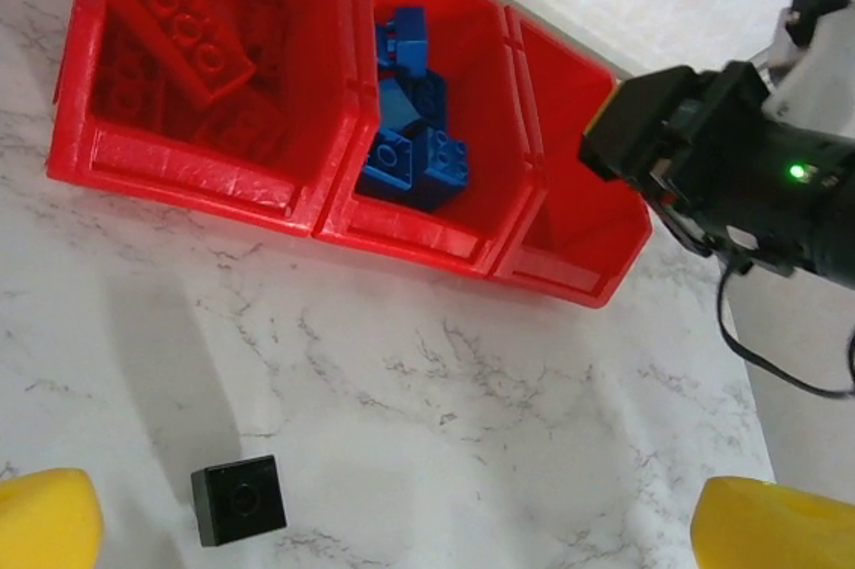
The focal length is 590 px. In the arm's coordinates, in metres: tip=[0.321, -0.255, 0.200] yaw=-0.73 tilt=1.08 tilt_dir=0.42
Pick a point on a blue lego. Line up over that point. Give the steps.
Blue lego: pixel (400, 114)
Spot straight below the gripper: (114, 545)
Error right in the image ≈ 0.109 m
Error up in the image ≈ 0.250 m
Image right, in the arm's axes = (cos(yaw), sin(yaw)) = (cos(-0.73), sin(-0.73)) = (0.745, -0.667)
Image up, in the arm's axes = (-sin(yaw), cos(yaw)) = (0.667, 0.745)
Move = error right * image right + error up * image up = 0.109 * (0.745, -0.667) + 0.250 * (0.667, 0.745) = (0.248, 0.114) m
Target = tip + move = (0.321, -0.255) + (0.248, 0.114) = (0.569, -0.141) m
Distance to move = sqrt(0.248^2 + 0.114^2) = 0.273 m
Lined up before moving (within 0.02 m)? 0.273 >= 0.02, so no
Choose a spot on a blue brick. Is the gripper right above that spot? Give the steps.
Blue brick: pixel (427, 91)
Spot straight below the gripper: (114, 545)
Error right in the image ≈ 0.137 m
Error up in the image ≈ 0.292 m
Image right, in the arm's axes = (cos(yaw), sin(yaw)) = (cos(-0.73), sin(-0.73)) = (0.745, -0.667)
Image up, in the arm's axes = (-sin(yaw), cos(yaw)) = (0.667, 0.745)
Move = error right * image right + error up * image up = 0.137 * (0.745, -0.667) + 0.292 * (0.667, 0.745) = (0.297, 0.126) m
Target = tip + move = (0.321, -0.255) + (0.297, 0.126) = (0.618, -0.129) m
Distance to move = sqrt(0.297^2 + 0.126^2) = 0.323 m
Lined up (within 0.02 m)? 0.323 >= 0.02, so no
